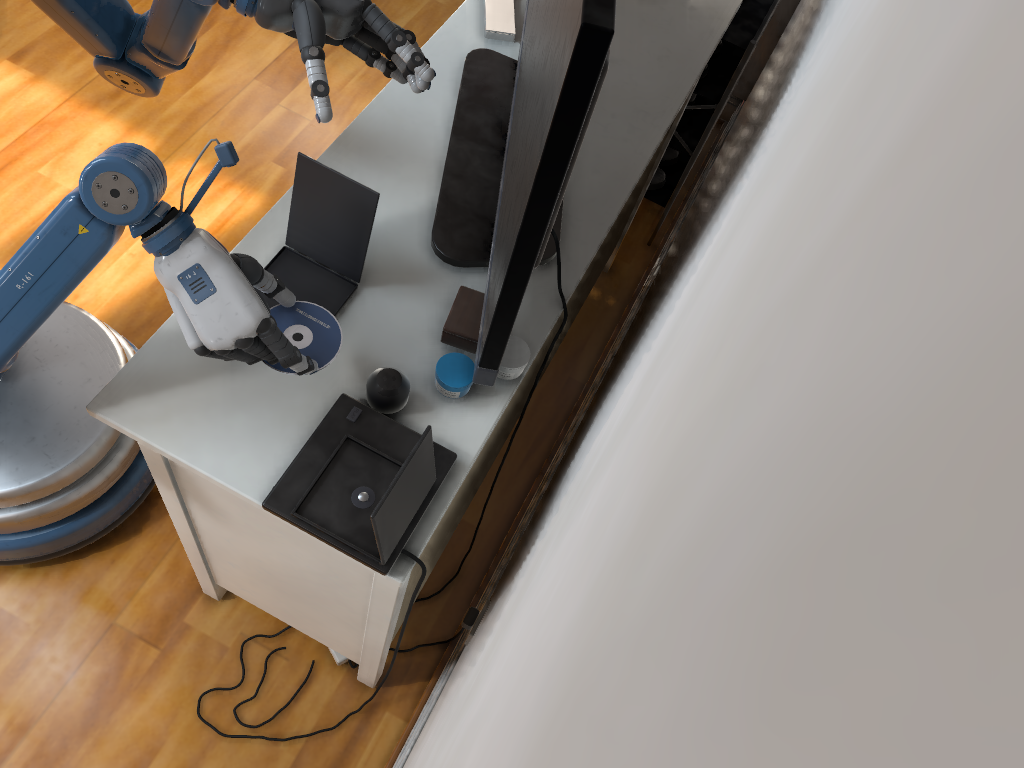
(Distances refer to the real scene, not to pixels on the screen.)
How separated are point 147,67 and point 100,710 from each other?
132.6cm

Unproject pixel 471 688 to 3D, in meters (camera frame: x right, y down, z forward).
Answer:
(-0.039, 0.291, 0.799)

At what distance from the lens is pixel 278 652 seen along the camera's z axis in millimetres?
1928

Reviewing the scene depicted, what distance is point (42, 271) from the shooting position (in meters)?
0.957

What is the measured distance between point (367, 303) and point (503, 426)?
579mm

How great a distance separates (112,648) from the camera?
1.867 m

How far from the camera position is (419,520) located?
3.691ft

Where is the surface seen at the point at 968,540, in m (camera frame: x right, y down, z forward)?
(0.046, 0.016, 0.084)

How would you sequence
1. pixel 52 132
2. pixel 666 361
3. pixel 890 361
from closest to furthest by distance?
pixel 890 361, pixel 666 361, pixel 52 132

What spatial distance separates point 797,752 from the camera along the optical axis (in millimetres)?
96

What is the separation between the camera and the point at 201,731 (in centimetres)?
181.9

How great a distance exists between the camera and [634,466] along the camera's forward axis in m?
0.414

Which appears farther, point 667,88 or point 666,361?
point 667,88

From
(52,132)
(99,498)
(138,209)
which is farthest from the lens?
(52,132)

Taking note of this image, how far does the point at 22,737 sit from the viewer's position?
1.750 meters

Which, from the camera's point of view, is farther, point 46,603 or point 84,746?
point 46,603

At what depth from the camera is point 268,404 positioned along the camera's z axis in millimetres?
1184

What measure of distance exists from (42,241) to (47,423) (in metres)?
0.995

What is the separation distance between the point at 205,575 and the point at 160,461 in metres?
0.595

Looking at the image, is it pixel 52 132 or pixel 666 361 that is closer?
pixel 666 361

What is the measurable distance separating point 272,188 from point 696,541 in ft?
8.543

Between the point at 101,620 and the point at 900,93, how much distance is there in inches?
80.58

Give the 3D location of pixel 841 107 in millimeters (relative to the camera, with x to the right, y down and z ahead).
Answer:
(138, -116, 350)
